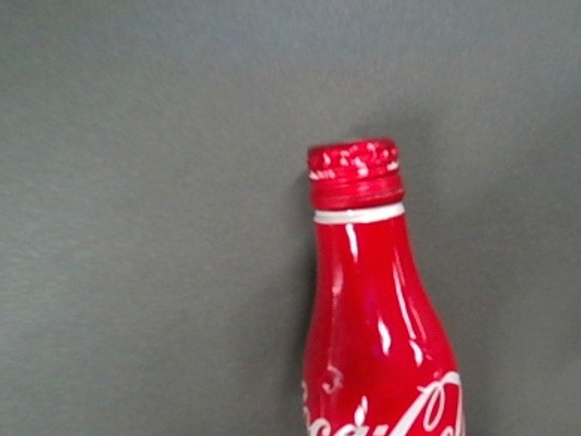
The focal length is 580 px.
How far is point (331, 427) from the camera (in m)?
0.16
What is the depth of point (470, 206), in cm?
19.9
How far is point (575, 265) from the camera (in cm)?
21.0
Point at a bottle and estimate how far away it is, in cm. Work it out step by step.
Location: (383, 415)
Edges: (302, 409), (460, 393)
Apparent span = sqrt((460 - 302)^2 + (409 - 393)^2) = 159 px
Actual span: about 4.7 cm
Distance from the camera = focal length * actual span / apparent span = 580 * 4.7 / 159 = 17.1 cm
